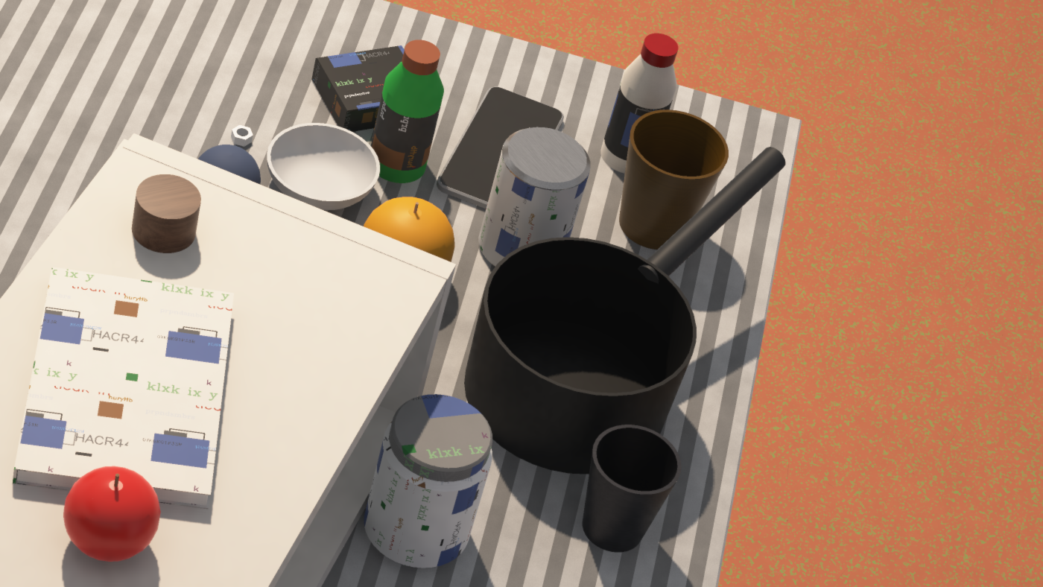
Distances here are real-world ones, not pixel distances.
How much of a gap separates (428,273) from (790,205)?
6.045 ft

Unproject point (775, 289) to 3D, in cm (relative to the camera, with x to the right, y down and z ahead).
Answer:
(34.8, -0.6, 354.8)

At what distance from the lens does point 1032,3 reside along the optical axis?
414.2 centimetres

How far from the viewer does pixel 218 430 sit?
5.736 ft

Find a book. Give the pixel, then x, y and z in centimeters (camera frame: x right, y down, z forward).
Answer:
(127, 384), at (-26.6, 6.1, 174.0)

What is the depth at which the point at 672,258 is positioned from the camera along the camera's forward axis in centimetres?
207.3

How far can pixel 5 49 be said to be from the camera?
7.319 feet

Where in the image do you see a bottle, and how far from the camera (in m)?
(408,114), 2.158 m

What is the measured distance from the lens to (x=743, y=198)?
212.0 centimetres

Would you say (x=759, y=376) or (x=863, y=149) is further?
(x=863, y=149)

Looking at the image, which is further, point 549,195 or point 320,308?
point 549,195

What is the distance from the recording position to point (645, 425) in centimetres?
200.6

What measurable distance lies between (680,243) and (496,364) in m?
0.20

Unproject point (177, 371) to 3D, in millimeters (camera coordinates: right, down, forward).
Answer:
(-234, 53, 1758)

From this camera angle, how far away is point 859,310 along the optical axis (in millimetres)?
3553

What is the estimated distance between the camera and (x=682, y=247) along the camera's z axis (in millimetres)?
2080

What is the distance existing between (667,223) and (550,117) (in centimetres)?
17.6

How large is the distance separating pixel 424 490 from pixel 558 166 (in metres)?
0.36

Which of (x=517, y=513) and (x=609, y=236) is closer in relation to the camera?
(x=517, y=513)
